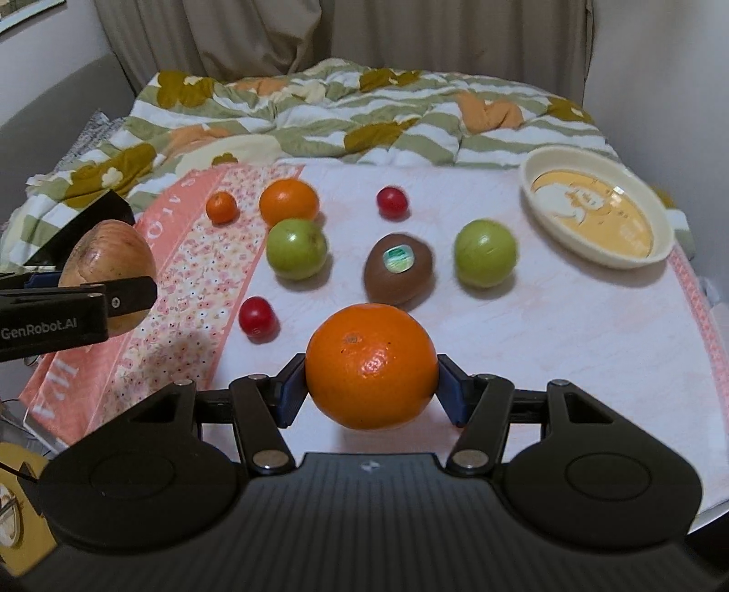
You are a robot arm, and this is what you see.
which of the spot at x=491, y=274 and the spot at x=381, y=325 does the camera see from farther away Answer: the spot at x=491, y=274
Would the spot at x=193, y=61 be farther from the viewpoint than the spot at x=532, y=274? Answer: yes
At what distance from the camera does the spot at x=537, y=341 appear in inches? Answer: 9.5 inches
Compute the norm of the vector from the spot at x=193, y=61 to the spot at x=349, y=94. Report lengths in inches. Answer: 32.4 inches
